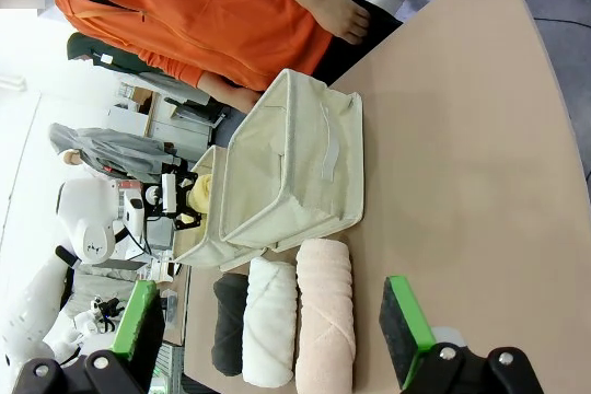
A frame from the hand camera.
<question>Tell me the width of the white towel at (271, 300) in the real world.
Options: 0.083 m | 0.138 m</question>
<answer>0.083 m</answer>
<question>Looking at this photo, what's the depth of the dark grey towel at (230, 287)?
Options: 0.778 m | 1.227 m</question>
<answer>0.778 m</answer>
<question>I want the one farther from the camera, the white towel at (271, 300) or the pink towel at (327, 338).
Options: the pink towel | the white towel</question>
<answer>the white towel</answer>
